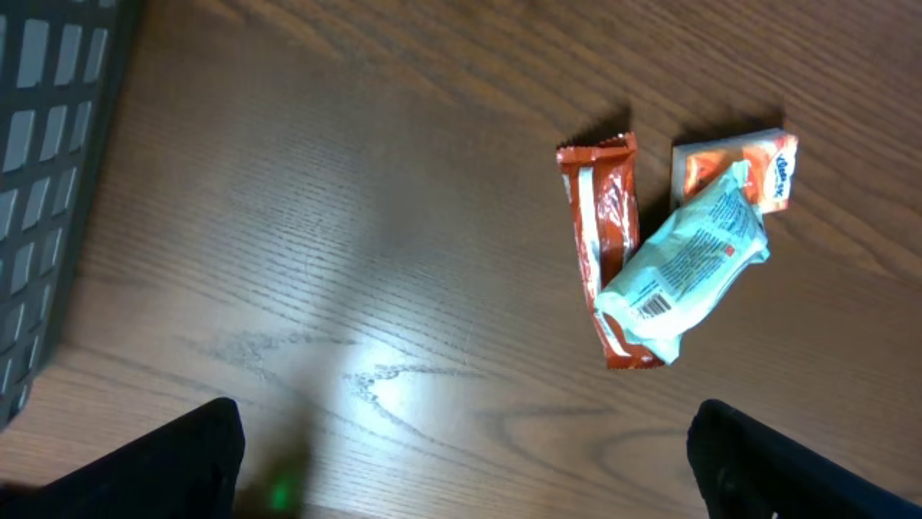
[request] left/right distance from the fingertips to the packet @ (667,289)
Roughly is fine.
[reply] right by 0.13 m
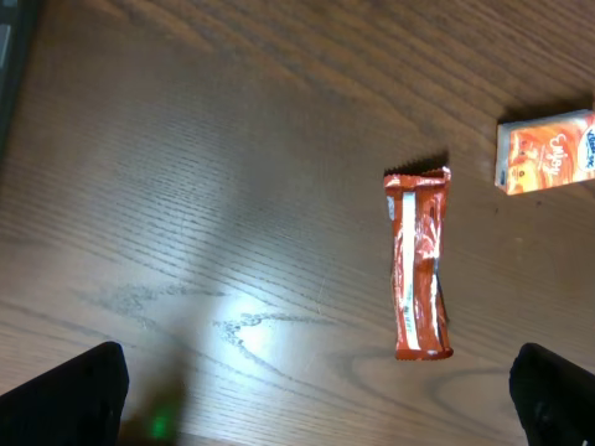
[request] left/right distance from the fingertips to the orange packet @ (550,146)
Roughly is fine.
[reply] right by 0.17 m
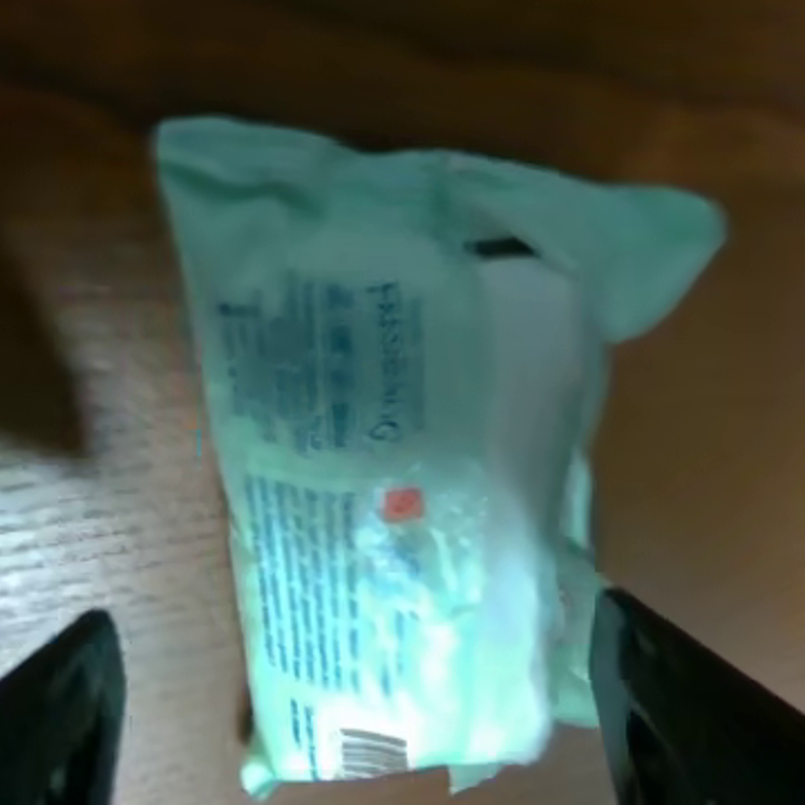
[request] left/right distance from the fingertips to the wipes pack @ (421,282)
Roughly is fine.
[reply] right by 0.01 m
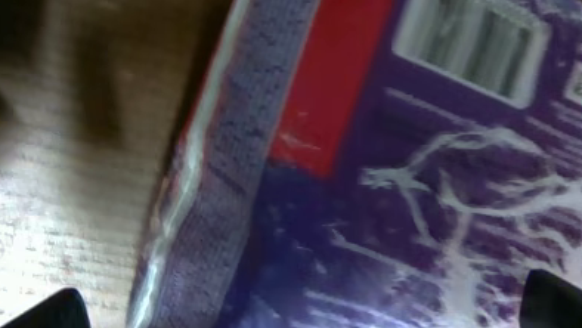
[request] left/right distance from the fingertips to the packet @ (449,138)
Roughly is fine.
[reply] right by 0.03 m
